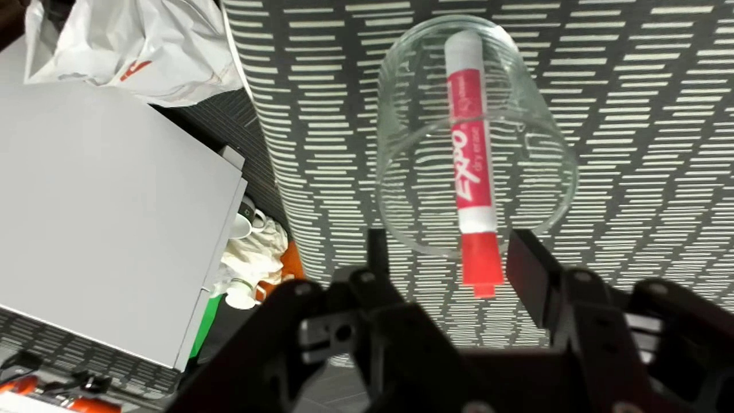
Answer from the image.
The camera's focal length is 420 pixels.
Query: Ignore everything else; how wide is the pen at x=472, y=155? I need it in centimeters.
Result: 1.7 centimeters.
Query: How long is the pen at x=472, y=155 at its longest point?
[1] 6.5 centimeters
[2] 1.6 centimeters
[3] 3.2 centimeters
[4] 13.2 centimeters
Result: [4] 13.2 centimeters
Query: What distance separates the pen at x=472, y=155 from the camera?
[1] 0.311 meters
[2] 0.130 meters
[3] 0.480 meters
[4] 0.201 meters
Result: [4] 0.201 meters
